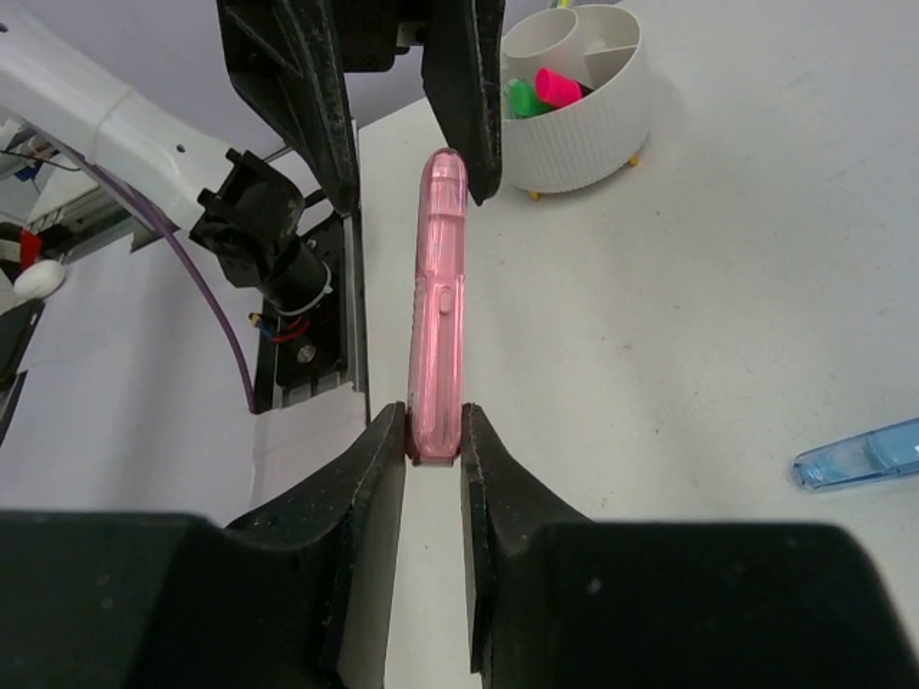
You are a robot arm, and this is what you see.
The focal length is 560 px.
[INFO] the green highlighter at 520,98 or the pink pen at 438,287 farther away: green highlighter
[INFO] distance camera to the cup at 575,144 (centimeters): 43
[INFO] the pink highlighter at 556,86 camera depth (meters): 0.40
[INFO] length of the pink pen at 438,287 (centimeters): 8
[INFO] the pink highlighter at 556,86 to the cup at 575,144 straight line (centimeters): 5
